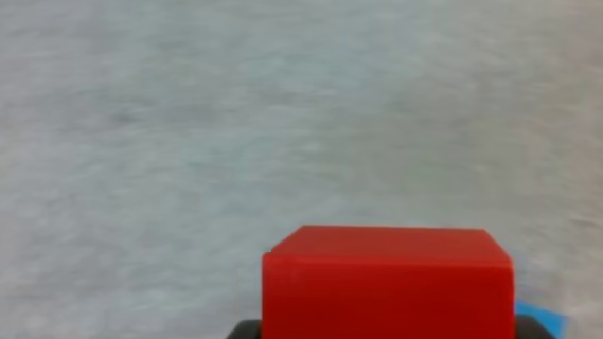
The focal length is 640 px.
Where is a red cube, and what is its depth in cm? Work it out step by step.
Location: (387, 321)
Endpoints: (262, 324), (513, 324)
Span in pixels = 513 - 262 = 251 px
True span ≈ 3.9 cm
Distance from the camera = focal length · true span / span in pixels = 640 · 3.9 / 251 = 9.9 cm
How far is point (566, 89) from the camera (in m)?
0.340
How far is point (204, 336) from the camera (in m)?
0.323
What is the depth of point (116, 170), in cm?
32.9
